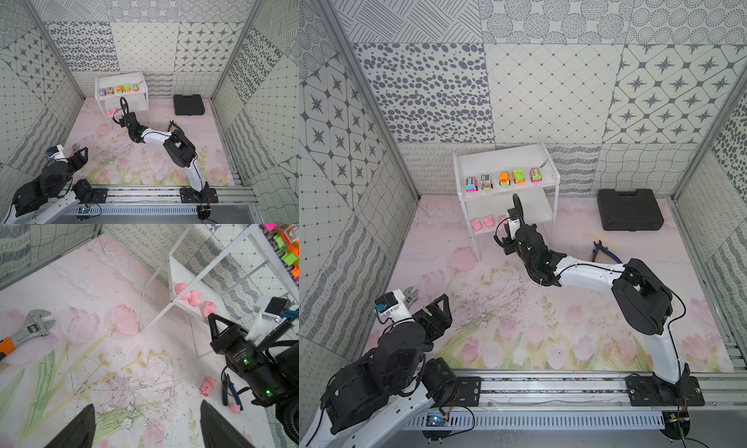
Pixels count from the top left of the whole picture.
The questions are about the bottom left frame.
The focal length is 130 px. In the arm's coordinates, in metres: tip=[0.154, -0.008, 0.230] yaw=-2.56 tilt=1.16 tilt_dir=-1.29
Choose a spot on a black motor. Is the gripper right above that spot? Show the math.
Black motor: at (242, 355)
Where the gripper would land: (81, 424)
Gap right in the picture ≈ 0.230 m
Gap up in the picture ≈ 0.108 m
Picture right, in the arm's axes = (cos(yaw), sin(yaw)) = (cos(-2.56), sin(-2.56)) = (-0.836, -0.549)
Picture up, in the arm's axes = (-sin(yaw), cos(yaw)) = (0.549, -0.836)
Move = gap right × picture right + gap up × picture up = 0.230 × (-0.836, -0.549) + 0.108 × (0.549, -0.836) = (-0.133, -0.217) m
Goal = tip + move = (0.154, -0.008) + (-0.133, -0.217) = (0.021, -0.225) m
Length of the move = √((-0.133)² + (-0.217)²) = 0.255 m
Lined up (within 0.02 m)? 0.255 ≥ 0.02, so no
